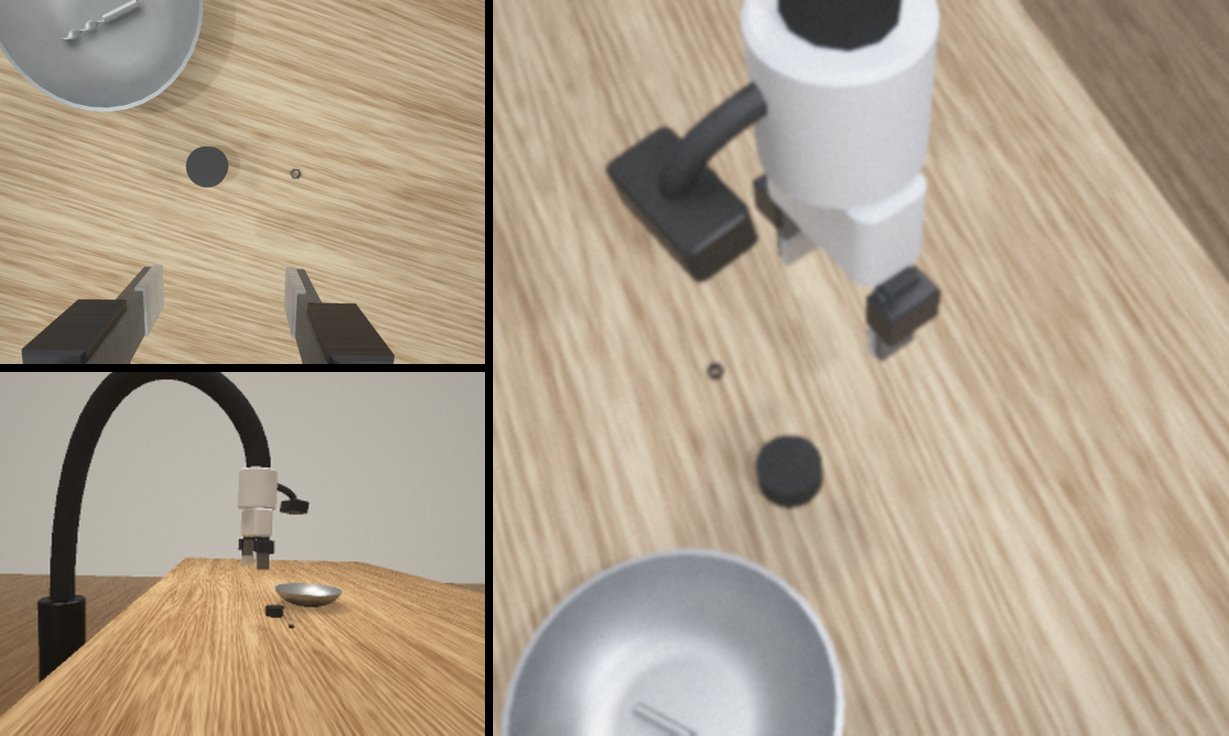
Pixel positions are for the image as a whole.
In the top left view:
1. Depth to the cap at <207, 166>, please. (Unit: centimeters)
19.2 cm
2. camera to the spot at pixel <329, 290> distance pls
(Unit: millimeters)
234 mm
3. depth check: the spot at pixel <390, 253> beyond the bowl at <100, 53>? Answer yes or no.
yes
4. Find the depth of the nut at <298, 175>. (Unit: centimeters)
21.0 cm
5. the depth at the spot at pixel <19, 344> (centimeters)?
23.9 cm
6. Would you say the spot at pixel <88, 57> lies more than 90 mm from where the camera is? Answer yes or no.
yes
